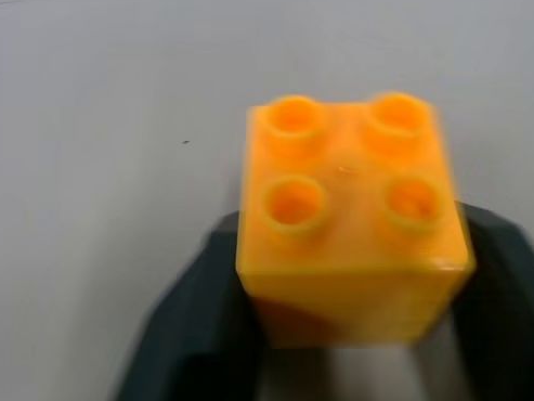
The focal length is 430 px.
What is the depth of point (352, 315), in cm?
7.7
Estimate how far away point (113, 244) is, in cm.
10.2
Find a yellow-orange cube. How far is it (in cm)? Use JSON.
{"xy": [354, 257], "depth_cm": 6.5}
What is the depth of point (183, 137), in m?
0.12
